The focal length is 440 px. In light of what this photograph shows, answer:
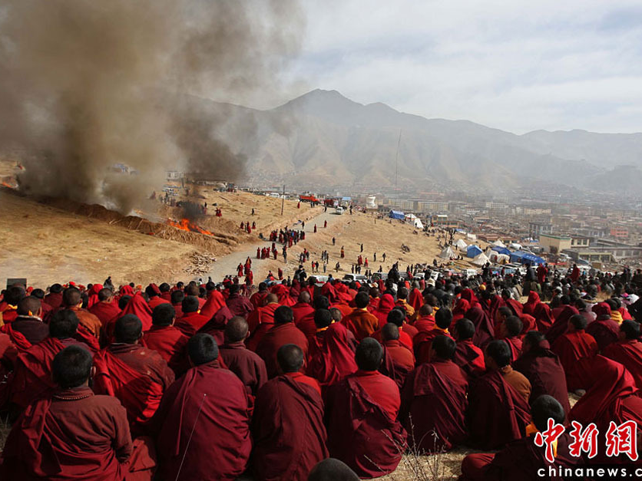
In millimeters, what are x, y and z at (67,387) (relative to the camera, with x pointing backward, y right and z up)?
(-3182, -1833, -1069)

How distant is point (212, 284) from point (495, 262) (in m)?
41.7

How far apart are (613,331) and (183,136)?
3822cm

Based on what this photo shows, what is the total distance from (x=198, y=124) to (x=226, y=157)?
13.3 ft

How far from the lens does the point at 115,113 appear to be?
111ft

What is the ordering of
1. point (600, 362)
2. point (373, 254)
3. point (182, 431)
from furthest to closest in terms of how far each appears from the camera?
point (373, 254) → point (600, 362) → point (182, 431)

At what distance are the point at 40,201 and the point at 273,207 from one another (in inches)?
1114

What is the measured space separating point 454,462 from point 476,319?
379 cm

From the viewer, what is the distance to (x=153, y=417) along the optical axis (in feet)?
12.1

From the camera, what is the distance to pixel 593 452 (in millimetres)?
3645

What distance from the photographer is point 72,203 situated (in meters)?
31.8

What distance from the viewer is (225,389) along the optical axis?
3.71 metres

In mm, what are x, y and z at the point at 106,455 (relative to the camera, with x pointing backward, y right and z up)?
(-3189, -1560, -1564)

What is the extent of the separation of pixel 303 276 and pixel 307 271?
14.5 metres

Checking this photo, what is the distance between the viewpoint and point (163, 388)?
4.22m

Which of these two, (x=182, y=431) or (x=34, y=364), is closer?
(x=182, y=431)

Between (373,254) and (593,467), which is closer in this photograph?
(593,467)

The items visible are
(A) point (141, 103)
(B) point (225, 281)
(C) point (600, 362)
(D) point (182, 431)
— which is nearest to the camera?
(D) point (182, 431)

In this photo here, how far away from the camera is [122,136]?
115ft

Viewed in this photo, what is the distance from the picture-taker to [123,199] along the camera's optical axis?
36903 millimetres

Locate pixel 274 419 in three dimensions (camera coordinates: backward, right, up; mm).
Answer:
(-3676, -390, -1507)

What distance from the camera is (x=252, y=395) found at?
4.38m

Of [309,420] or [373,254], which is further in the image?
[373,254]
